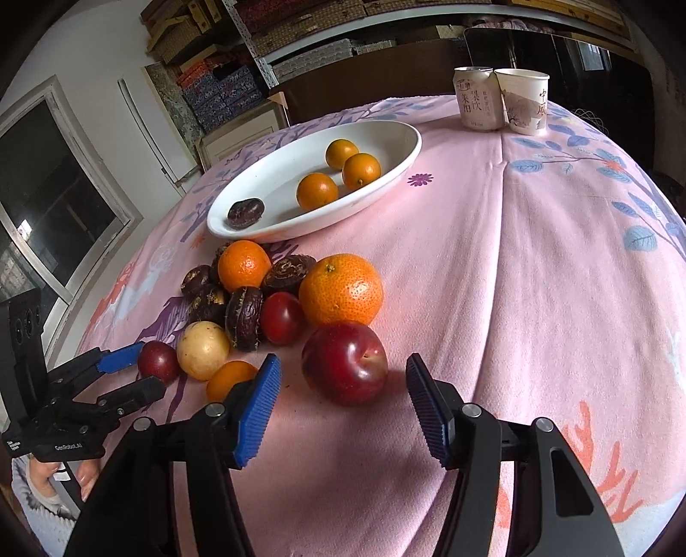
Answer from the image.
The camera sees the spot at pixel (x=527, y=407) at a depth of 9 centimetres.
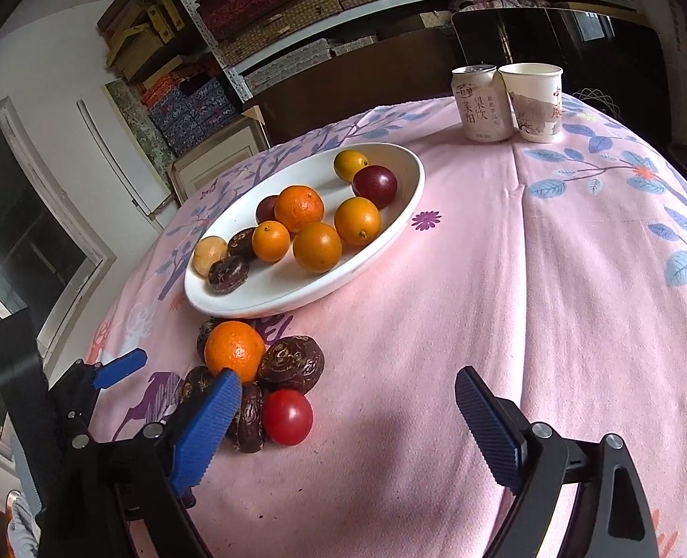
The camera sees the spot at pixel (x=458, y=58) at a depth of 76 centimetres.
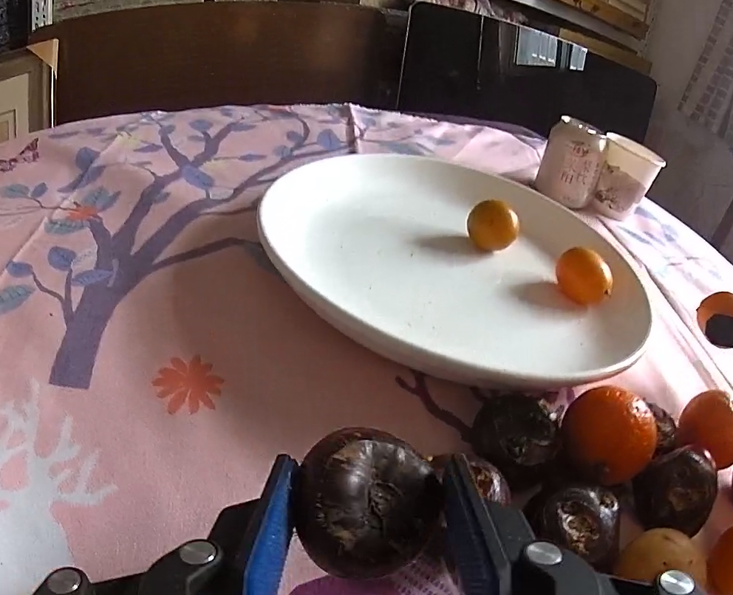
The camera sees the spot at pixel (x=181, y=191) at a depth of 33 centimetres.
